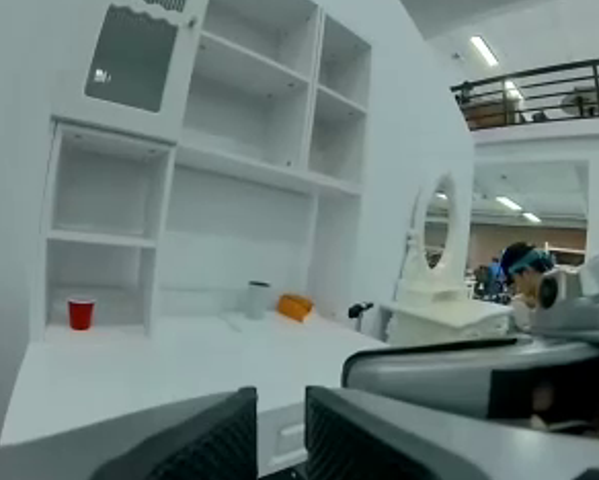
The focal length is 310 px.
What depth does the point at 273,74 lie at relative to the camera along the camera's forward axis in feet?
2.983

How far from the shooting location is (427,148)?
185.9 cm

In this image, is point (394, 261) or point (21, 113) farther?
point (394, 261)

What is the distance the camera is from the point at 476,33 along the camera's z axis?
4.559 meters

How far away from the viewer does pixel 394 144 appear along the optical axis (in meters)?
1.628

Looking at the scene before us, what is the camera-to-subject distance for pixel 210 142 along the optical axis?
0.999 metres

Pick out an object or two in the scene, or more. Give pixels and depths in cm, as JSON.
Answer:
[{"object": "red cup", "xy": [81, 312], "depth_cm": 64.3}]

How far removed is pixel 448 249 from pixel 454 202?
33.7cm

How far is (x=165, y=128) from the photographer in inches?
26.34

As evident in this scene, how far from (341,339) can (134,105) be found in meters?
0.897

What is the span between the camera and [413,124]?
173.3 centimetres

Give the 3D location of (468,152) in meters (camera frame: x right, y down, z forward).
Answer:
(1.352, -0.686, 2.275)

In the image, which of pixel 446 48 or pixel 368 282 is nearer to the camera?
pixel 368 282

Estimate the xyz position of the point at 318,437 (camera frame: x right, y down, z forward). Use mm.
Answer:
(8, 69, 98)

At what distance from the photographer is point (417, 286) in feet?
5.718

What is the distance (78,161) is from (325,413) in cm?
95.4

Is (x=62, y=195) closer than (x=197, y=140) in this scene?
Yes

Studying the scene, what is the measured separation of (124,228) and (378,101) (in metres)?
1.343
